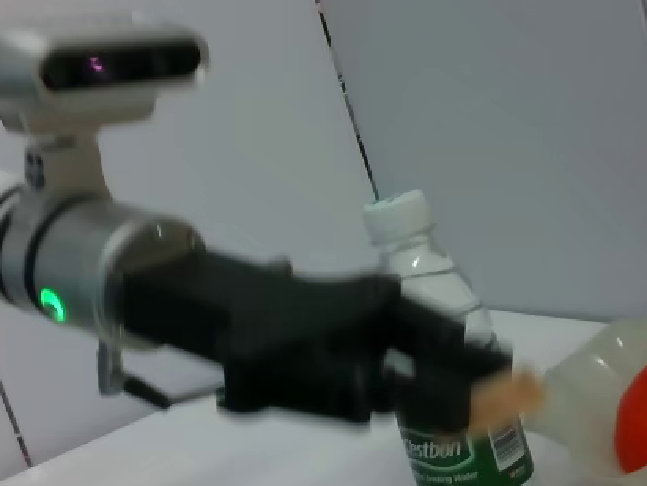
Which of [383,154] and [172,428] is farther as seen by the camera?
[383,154]

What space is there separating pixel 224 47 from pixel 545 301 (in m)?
0.388

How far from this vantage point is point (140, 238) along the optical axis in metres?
0.403

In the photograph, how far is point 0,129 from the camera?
2.746 ft

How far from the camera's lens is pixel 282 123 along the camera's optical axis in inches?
37.37

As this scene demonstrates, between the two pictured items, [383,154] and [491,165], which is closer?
[491,165]

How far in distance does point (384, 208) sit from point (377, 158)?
0.524 m

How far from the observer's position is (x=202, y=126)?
36.00 inches

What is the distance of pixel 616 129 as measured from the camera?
2.200 feet

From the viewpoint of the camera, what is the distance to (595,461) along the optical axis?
0.454 metres

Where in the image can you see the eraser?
(510, 393)

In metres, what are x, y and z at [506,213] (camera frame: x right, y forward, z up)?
(0.157, 0.815, 0.026)

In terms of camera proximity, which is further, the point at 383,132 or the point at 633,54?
the point at 383,132

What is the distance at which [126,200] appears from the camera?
0.887 metres

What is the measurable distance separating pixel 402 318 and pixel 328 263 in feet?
1.969

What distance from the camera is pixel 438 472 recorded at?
460 millimetres

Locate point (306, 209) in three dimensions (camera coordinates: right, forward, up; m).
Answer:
(-0.018, 0.963, 0.034)

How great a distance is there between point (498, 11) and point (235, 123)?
300 millimetres
